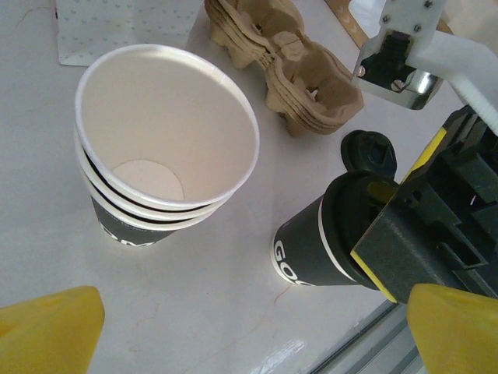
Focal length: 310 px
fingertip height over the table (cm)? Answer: Roughly 17.5 cm.
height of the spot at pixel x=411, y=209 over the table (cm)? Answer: Roughly 18.1 cm.
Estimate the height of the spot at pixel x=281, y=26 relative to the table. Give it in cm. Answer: Roughly 4.5 cm.
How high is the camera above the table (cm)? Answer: Roughly 26.4 cm.
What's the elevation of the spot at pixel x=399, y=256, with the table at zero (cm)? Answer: Roughly 16.6 cm.
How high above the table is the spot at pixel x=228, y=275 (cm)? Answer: Roughly 0.0 cm.
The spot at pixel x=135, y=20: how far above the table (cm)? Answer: Roughly 6.3 cm.
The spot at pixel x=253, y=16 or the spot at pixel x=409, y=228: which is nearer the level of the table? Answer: The spot at pixel x=253, y=16.
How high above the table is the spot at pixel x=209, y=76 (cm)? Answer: Roughly 13.6 cm.
